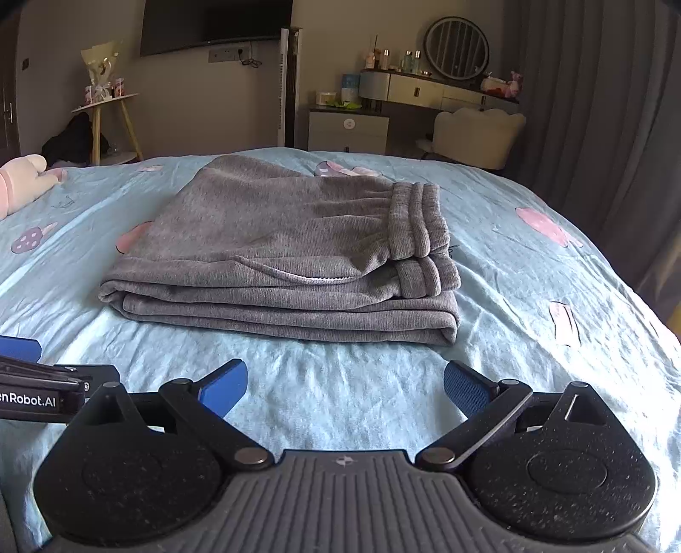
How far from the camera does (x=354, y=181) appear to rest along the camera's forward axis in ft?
1.14

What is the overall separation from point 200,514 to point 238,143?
204.6cm

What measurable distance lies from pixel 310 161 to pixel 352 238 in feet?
1.33

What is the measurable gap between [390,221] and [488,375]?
0.15 meters

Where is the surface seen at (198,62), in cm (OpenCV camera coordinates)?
(-89.5, -137.7, 142.1)

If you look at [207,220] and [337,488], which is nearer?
[337,488]

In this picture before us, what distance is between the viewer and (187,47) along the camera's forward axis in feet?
4.26

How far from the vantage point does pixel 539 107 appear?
1.21 metres

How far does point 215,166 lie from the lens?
382 millimetres

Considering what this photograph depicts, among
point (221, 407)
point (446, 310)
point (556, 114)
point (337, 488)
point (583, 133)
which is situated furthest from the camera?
point (556, 114)

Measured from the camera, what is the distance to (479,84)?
5.071 ft

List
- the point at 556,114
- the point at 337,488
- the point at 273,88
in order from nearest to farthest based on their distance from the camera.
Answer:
the point at 337,488
the point at 556,114
the point at 273,88

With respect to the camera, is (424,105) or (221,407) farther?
(424,105)

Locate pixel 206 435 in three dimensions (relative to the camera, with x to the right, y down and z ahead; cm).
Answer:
(-3.2, 3.3, 6.2)

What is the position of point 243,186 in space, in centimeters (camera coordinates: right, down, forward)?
(-11.8, -11.8, 33.9)

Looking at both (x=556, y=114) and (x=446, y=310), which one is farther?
(x=556, y=114)

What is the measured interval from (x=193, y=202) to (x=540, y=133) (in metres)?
1.62

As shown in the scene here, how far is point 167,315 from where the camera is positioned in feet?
0.79

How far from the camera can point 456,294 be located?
303 mm

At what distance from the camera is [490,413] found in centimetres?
7.2

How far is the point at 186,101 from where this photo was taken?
1544mm

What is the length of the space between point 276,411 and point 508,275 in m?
0.29

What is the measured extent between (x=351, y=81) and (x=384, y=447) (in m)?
1.84
